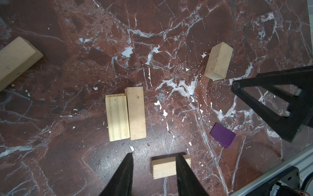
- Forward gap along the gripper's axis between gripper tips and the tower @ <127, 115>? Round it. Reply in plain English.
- The tower @ <127, 115> is 8 centimeters ahead.
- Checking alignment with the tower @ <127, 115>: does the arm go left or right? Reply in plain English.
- From what I can see, left.
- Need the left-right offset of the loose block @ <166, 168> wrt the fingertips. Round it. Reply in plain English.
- Maybe 2 centimeters to the right.
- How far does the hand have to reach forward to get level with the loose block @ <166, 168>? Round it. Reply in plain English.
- 6 centimeters along the approach axis.
